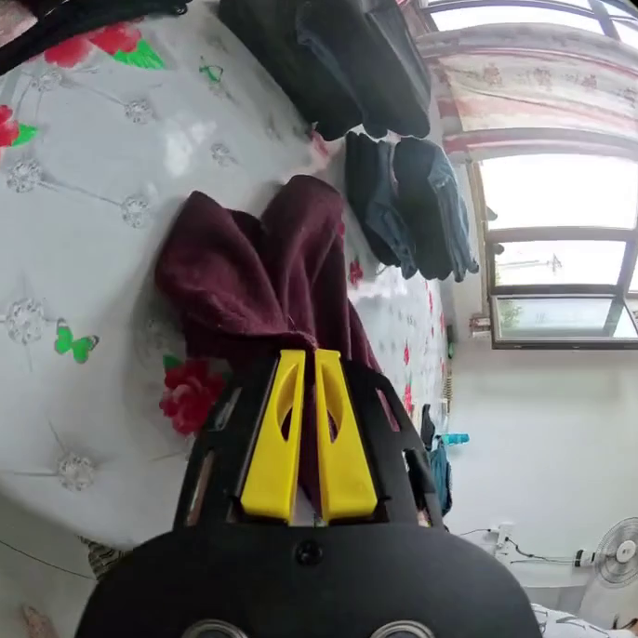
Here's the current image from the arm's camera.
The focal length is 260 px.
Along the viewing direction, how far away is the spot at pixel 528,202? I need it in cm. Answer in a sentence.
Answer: Looking through the camera, the spot at pixel 528,202 is about 146.5 centimeters away.
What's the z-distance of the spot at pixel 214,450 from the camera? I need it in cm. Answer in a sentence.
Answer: The spot at pixel 214,450 sits 6.8 centimeters from the camera.
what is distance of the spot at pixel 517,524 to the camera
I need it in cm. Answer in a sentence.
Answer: The camera is separated from the spot at pixel 517,524 by 103.6 centimeters.
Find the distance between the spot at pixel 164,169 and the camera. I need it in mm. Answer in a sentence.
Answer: The depth of the spot at pixel 164,169 is 205 millimeters.
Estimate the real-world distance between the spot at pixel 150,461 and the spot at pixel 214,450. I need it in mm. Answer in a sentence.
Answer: In the real scene, the spot at pixel 150,461 and the spot at pixel 214,450 are separated by 167 millimeters, point to point.
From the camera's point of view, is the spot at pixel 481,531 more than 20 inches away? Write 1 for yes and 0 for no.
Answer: 1
